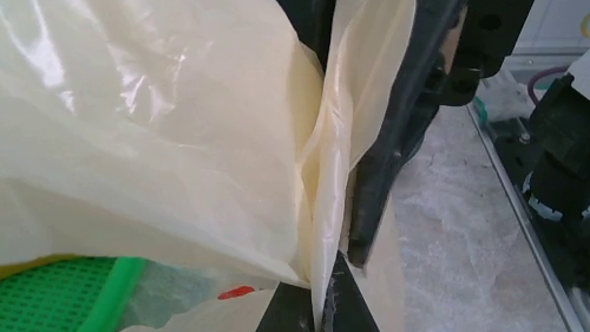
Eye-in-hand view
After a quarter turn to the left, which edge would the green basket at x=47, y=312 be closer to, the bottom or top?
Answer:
bottom
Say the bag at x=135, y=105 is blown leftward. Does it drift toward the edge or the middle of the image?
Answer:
the edge
